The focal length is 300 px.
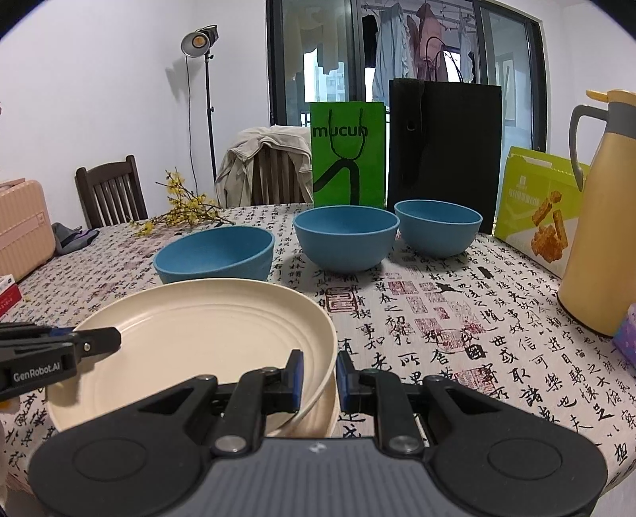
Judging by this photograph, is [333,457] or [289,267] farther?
[289,267]

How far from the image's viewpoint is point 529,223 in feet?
1.485

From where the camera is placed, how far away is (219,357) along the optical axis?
0.604 ft

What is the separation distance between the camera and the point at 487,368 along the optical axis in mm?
243

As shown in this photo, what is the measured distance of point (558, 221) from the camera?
1.244 feet

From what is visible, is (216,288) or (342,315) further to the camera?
(342,315)

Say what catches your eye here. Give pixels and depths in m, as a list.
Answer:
- round cream ribbed plate [191,338]: 0.198 m

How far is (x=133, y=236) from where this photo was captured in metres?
0.677

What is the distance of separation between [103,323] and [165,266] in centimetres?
16.6

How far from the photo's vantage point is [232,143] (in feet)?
4.227

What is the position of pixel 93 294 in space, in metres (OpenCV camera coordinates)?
(-0.391, 0.012, 0.405)

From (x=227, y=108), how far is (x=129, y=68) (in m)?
0.786

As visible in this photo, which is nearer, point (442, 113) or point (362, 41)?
point (442, 113)

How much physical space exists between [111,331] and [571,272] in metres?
0.521

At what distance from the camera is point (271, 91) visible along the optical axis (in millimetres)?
1801

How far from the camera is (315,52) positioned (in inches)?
69.90

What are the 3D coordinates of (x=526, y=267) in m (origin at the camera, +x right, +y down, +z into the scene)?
(0.369, -0.035, 0.431)

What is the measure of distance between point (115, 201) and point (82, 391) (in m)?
1.308
